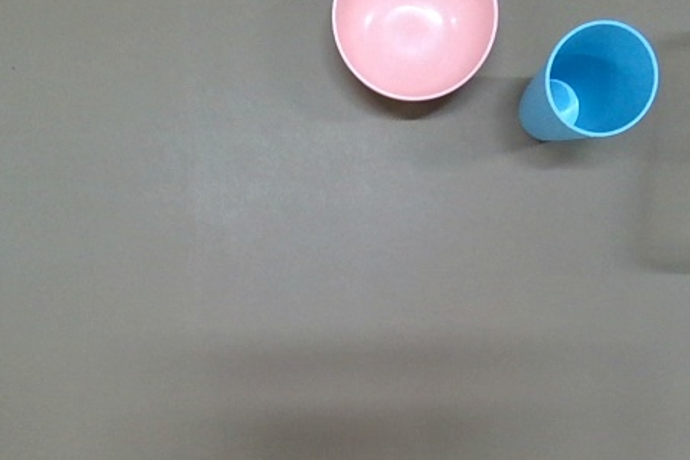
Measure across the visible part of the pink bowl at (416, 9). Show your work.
Actual span ≈ 13.6 cm
Edges: (332, 16), (497, 16)
Apparent span = 497 − 332 = 165 px
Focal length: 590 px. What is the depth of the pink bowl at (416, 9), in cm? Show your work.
Distance from the camera = focal length × actual span / apparent span = 590 × 13.6 / 165 = 48.6 cm
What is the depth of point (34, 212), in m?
0.553
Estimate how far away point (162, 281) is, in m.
0.558
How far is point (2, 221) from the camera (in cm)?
55.5
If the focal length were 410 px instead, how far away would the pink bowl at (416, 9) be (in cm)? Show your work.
Distance from the camera = focal length × actual span / apparent span = 410 × 13.6 / 165 = 33.8 cm
